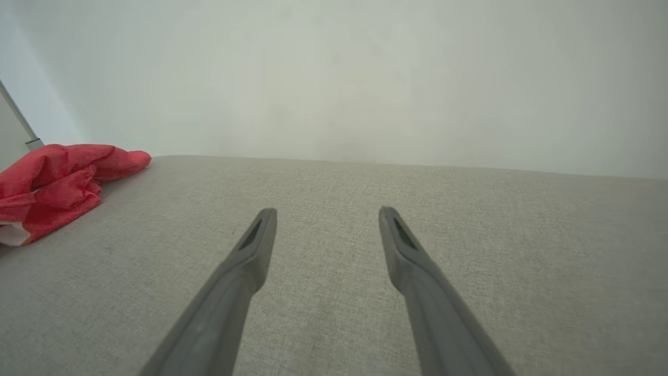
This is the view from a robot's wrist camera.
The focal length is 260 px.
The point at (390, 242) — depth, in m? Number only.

0.091

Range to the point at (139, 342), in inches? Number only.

6.5

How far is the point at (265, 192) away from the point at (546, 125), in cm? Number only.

45.7

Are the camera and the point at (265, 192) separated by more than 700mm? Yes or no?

No.

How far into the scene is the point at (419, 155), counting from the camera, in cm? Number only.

50.5

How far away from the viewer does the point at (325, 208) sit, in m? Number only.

0.261

